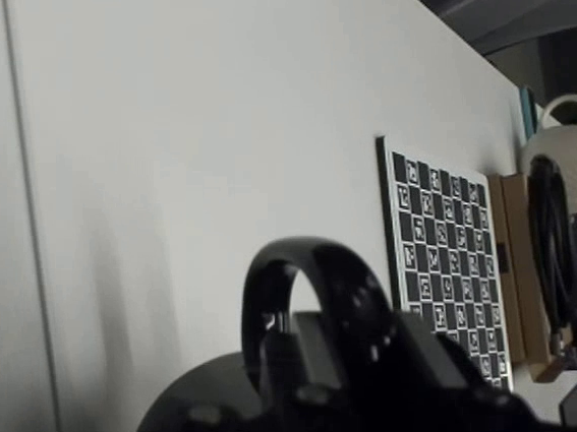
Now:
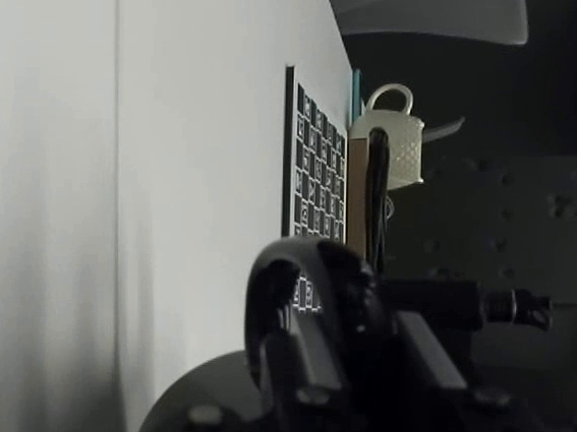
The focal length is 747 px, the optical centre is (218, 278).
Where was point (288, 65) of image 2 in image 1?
[377, 135]
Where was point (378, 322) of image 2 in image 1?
on the gripper
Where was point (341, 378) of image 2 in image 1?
on the gripper
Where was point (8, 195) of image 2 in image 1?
out of view
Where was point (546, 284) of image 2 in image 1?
out of view
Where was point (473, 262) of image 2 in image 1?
out of view
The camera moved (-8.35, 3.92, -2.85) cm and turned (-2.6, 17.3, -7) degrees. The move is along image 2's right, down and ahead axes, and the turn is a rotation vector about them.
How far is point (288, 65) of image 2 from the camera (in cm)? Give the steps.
Same point in image 1: (377, 135)
Lens distortion: small
Without the rotation = (377, 135) rotated by (2.6, -17.3, 7) degrees = (168, 109)
Shift in x = 168 - 288 = -120 px
Pixels from centre = 168 - 218 = -50 px
Depth = (focal length × move right - pixels from centre × move ahead) / shift = (747 × (-8.35) - (-50) × (-2.85)) / (-120) = (-6237.45 - 142.5) / (-120) = -6379.95 / (-120) = 53.2 cm
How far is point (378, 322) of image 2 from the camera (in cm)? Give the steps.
Same point in image 1: it moves with the camera, so can't triangulate
Estimated depth ≈ 16.0 cm
